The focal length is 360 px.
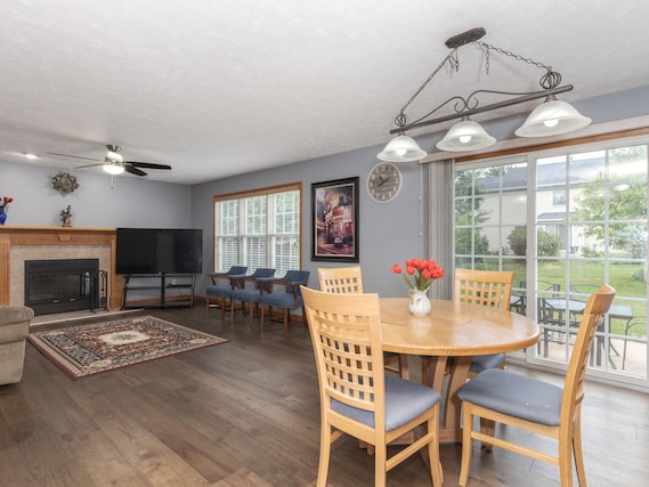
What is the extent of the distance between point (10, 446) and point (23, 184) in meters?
5.13

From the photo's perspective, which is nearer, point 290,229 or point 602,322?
point 602,322

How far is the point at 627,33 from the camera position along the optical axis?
217 cm

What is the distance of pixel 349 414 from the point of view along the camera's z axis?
5.53ft

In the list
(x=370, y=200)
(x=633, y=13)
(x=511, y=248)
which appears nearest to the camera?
(x=633, y=13)

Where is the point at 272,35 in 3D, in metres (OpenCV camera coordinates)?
(-0.32, -1.28, 2.23)

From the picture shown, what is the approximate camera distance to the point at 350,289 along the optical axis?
332cm

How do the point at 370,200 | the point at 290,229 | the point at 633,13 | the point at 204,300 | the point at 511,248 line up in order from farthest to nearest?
the point at 204,300, the point at 290,229, the point at 370,200, the point at 511,248, the point at 633,13

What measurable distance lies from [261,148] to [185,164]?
1717 millimetres

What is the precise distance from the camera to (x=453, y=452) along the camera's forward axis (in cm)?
213

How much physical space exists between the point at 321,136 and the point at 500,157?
6.58 feet

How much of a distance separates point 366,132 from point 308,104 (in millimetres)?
1076

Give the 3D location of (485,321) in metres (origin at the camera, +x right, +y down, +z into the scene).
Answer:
(0.98, 0.47, 2.17)

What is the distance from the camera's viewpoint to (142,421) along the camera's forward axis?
8.23ft

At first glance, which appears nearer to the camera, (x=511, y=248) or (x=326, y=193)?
(x=511, y=248)

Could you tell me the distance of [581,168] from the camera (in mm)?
3296

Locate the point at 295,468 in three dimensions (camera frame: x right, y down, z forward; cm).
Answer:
(-16, 124, 198)

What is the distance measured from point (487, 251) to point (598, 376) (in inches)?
57.6

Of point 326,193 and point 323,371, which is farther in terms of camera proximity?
point 326,193

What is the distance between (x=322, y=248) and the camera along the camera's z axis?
17.7 ft

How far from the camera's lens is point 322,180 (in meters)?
5.39

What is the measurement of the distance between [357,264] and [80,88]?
11.6 feet

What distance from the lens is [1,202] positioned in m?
5.58
